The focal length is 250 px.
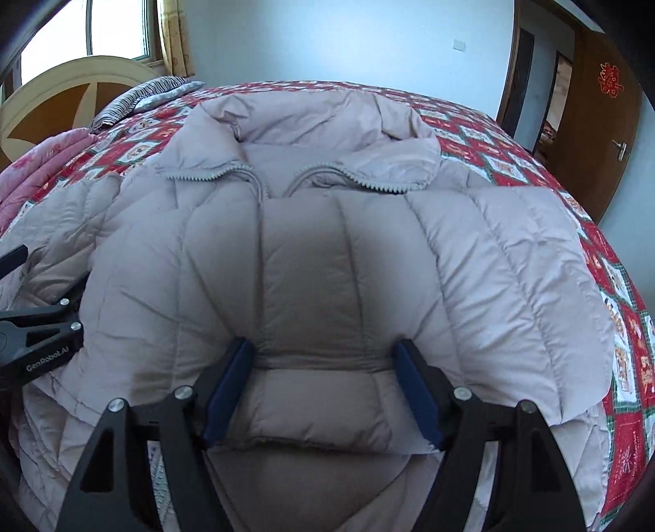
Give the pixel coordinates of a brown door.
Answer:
(602, 135)

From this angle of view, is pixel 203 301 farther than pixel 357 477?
Yes

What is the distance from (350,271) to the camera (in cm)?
11.6

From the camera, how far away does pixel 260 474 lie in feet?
0.23

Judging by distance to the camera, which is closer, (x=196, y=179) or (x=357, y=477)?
(x=357, y=477)

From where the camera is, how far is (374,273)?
115 millimetres

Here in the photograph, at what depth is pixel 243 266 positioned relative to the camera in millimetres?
117

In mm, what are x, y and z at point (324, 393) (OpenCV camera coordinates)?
(1, 43, 88)

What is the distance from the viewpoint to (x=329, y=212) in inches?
5.37

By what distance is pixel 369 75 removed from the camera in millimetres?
1449

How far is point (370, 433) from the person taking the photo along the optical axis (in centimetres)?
7.7

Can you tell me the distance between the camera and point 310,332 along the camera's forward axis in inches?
4.02

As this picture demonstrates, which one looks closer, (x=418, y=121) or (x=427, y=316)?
(x=427, y=316)

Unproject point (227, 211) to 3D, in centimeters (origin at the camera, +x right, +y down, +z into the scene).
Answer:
(-5.5, -4.0, 13.9)

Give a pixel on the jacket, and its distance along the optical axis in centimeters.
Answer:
(511, 254), 11.5 centimeters

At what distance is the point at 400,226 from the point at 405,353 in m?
0.07

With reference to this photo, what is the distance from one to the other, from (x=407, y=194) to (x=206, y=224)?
126mm

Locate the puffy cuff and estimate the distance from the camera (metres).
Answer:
(319, 409), 0.083 metres

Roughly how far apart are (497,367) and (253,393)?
102 millimetres

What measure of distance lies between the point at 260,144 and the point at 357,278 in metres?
0.23
